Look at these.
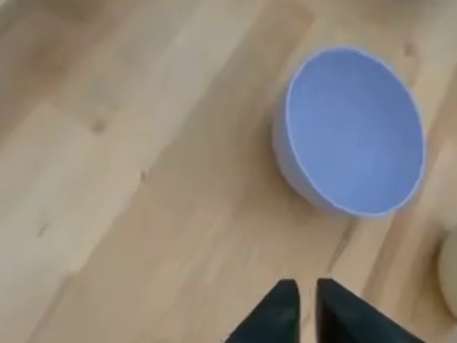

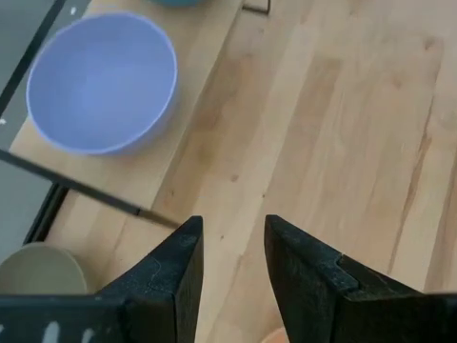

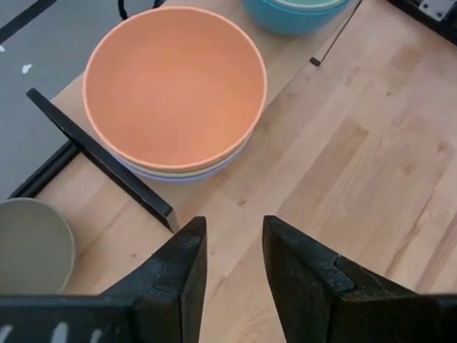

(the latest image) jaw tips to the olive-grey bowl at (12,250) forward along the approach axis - 26.5 cm
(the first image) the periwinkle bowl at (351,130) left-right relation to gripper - right
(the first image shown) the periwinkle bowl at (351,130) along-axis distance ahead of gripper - 34.9 cm
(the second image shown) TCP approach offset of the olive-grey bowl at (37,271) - 26.8 cm
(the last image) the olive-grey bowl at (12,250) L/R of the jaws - left
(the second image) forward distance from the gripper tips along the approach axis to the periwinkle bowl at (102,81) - 25.6 cm
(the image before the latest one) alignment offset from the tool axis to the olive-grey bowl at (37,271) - left 26.1 cm; down 22.6 cm
